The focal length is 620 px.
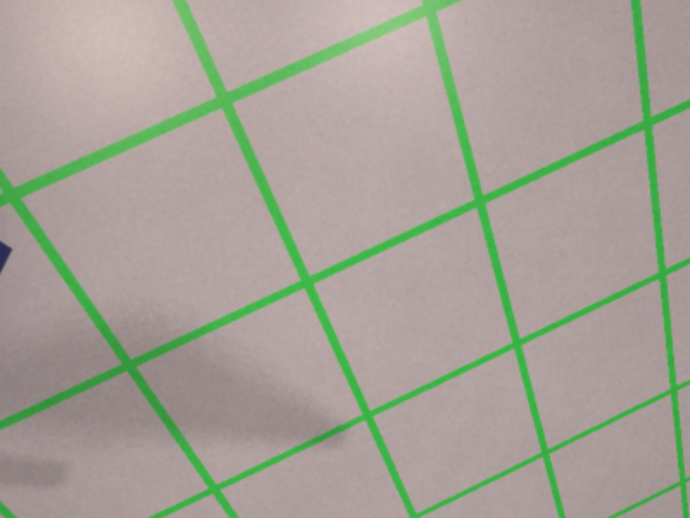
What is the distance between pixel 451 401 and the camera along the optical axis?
215mm

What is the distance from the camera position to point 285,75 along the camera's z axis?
155 mm

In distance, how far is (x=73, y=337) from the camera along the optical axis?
167 millimetres

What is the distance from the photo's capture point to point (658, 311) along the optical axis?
0.737 feet

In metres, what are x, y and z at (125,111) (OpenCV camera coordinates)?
(-0.053, -0.035, 0.148)

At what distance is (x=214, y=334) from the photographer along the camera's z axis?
0.587 feet

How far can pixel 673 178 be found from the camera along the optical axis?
0.663 feet

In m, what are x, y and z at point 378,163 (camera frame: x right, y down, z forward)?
(0.009, -0.026, 0.172)

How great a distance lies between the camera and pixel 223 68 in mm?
150

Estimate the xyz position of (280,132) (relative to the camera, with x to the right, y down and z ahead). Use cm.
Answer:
(-1.7, -3.3, 16.0)

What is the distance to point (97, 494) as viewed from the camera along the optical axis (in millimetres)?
190

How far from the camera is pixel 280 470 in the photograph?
0.207 metres
